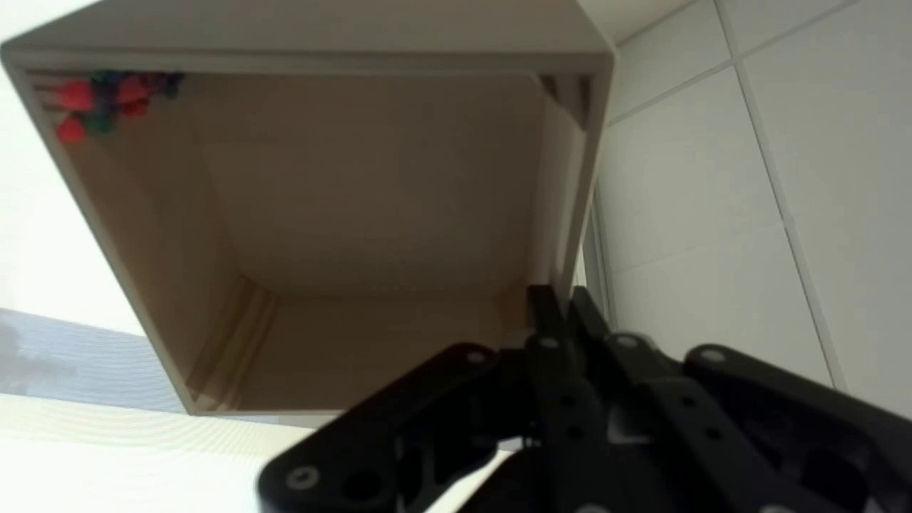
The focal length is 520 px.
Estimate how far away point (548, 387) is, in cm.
10.1
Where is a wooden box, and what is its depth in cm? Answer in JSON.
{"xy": [333, 205], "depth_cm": 21.2}
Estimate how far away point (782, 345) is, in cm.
132.4
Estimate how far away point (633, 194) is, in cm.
168.0
